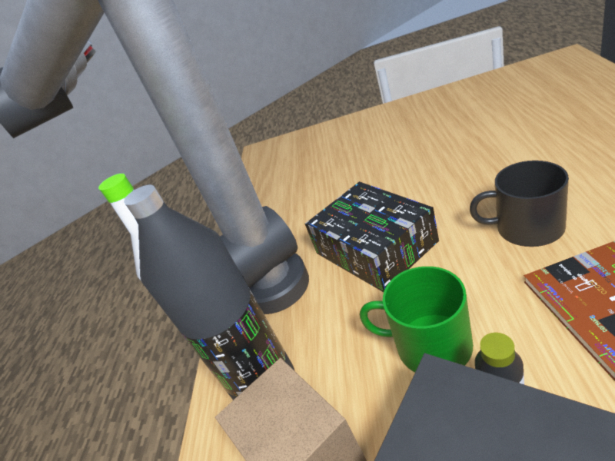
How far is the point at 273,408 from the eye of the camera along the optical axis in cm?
43.1

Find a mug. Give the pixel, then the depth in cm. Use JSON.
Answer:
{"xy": [425, 307], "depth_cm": 56.2}

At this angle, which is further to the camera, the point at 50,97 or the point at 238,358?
the point at 50,97

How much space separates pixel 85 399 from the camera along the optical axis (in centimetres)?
190.5

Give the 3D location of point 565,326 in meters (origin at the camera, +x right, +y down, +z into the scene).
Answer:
(0.299, 0.111, 0.505)

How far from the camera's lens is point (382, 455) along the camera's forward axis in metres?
0.38

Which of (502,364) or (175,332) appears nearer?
(502,364)

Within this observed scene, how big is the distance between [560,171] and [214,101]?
1.523 ft

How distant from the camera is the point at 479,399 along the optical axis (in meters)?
0.39

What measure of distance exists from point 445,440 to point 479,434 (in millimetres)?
28

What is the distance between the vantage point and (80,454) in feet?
5.54

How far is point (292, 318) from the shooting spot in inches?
25.52

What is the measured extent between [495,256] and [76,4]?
23.28 inches

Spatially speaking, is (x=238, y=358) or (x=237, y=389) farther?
(x=237, y=389)

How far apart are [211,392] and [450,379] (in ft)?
1.09

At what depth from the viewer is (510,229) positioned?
61.4 centimetres

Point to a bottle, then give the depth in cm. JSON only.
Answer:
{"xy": [203, 293], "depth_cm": 41.9}

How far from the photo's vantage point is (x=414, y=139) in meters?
0.94

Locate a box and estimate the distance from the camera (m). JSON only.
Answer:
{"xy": [373, 233], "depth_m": 0.632}

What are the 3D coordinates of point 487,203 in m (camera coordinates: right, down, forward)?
(0.292, -0.044, 0.709)
